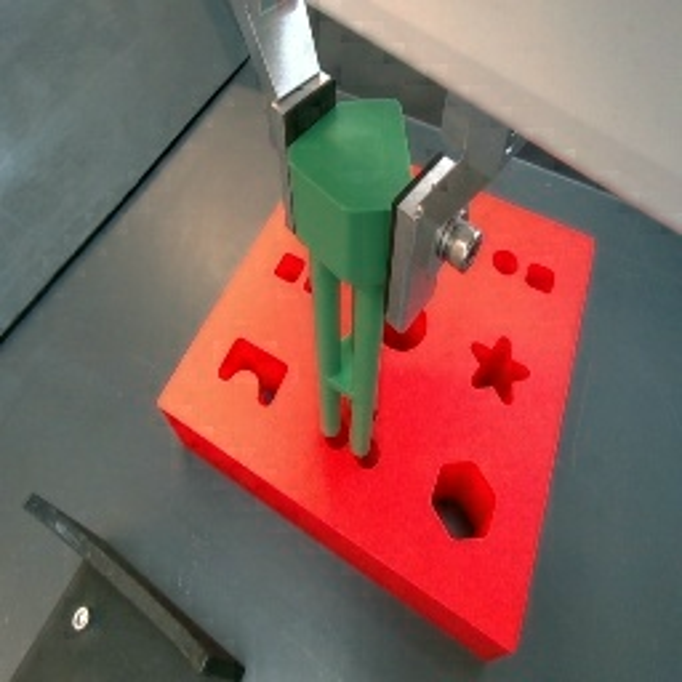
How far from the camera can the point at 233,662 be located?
22.7 centimetres

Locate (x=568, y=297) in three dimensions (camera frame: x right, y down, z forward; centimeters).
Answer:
(16.3, -2.3, 28.6)

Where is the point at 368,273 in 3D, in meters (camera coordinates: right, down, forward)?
(0.011, -0.016, 0.130)

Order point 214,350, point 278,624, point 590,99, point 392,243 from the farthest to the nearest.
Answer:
1. point 214,350
2. point 278,624
3. point 392,243
4. point 590,99

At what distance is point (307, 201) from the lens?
0.129m

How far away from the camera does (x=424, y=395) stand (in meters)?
0.260

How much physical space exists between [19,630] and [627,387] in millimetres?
434

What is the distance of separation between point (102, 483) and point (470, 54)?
31.4 cm

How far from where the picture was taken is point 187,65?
0.467m

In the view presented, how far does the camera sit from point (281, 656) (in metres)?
0.246

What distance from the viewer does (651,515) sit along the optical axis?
27.1 cm

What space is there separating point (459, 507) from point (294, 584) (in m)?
0.114

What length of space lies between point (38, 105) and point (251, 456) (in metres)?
0.337

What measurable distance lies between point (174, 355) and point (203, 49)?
0.300 meters

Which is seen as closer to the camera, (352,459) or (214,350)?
(352,459)

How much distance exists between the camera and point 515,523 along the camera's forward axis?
0.739ft

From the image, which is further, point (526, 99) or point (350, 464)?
point (350, 464)

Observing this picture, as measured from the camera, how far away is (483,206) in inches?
12.82

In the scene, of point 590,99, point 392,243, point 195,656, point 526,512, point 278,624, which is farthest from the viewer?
point 278,624

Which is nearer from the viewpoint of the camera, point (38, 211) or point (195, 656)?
point (195, 656)

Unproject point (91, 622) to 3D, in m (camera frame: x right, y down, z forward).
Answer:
(-0.148, 0.130, 0.252)

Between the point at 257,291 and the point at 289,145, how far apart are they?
173mm

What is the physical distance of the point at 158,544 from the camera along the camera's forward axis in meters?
0.276
